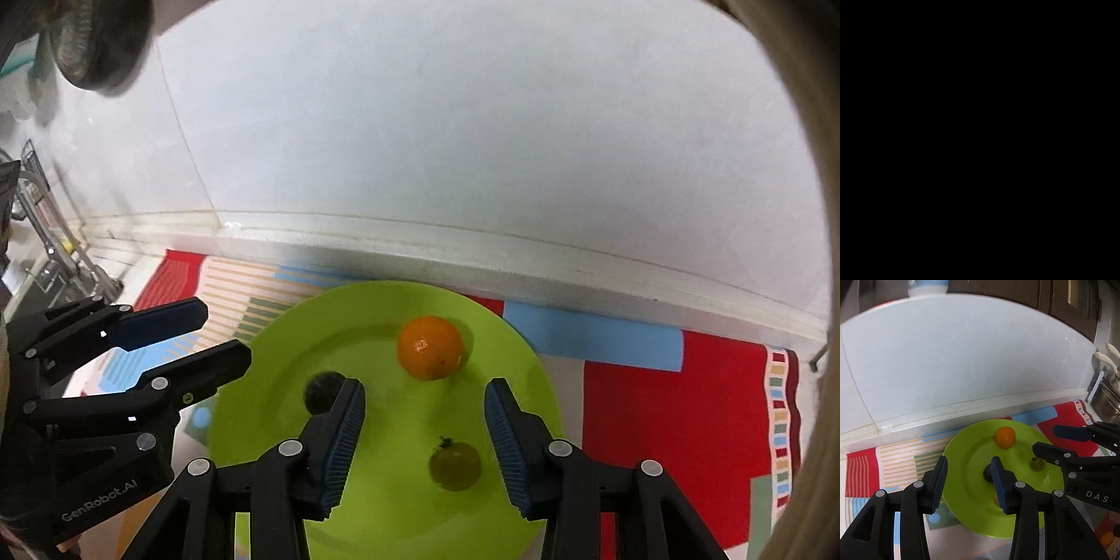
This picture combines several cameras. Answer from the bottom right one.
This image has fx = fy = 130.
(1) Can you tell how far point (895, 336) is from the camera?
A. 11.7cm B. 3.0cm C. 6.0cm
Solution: A
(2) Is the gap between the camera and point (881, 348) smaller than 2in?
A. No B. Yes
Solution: A
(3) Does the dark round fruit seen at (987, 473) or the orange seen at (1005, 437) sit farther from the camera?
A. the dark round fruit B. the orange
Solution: B
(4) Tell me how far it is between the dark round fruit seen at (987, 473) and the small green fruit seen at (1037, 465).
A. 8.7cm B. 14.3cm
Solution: A
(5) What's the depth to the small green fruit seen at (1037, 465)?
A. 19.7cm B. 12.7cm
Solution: A
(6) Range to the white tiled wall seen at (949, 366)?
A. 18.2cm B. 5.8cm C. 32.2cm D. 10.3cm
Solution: A
